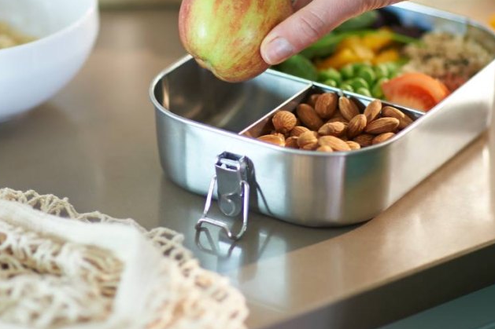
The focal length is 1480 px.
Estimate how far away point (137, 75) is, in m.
1.11
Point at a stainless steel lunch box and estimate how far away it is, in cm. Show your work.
Position in the image: (304, 173)
Edge pixels: (162, 159), (489, 115)
Apparent span = √((489 - 162)² + (159 - 115)²) = 330 px
Real span ≈ 20.4 cm
Depth = focal length × real span / apparent span = 1480 × 20.4 / 330 = 91.5 cm
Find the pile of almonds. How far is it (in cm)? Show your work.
Position in the image: (334, 125)
Edge pixels: (264, 129), (411, 119)
Apparent span = √((411 - 264)² + (129 - 119)²) = 147 px
Real span ≈ 9.2 cm
Depth = focal length × real span / apparent span = 1480 × 9.2 / 147 = 92.6 cm
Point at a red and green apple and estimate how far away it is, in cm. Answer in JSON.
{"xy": [231, 22], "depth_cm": 90.7}
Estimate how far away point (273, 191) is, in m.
0.90
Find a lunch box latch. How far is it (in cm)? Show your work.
Position in the image: (230, 192)
Edge pixels: (228, 238), (236, 155)
Apparent span = √((236 - 228)² + (238 - 155)²) = 83 px
Real span ≈ 5.1 cm
Depth = focal length × real span / apparent span = 1480 × 5.1 / 83 = 90.9 cm
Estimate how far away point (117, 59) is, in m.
1.13
